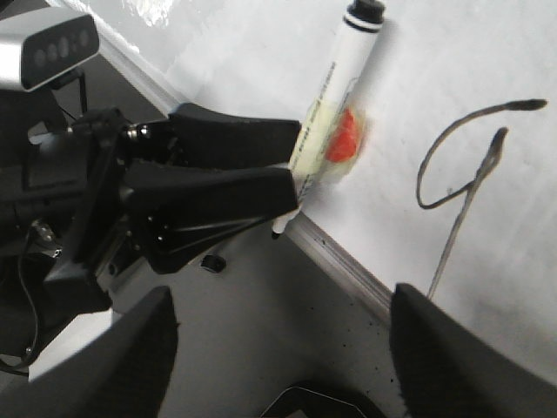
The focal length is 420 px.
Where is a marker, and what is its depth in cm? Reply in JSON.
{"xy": [360, 26], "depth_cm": 16.6}
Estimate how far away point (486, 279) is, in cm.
17.6
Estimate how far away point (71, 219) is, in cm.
20.5
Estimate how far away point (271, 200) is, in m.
0.193
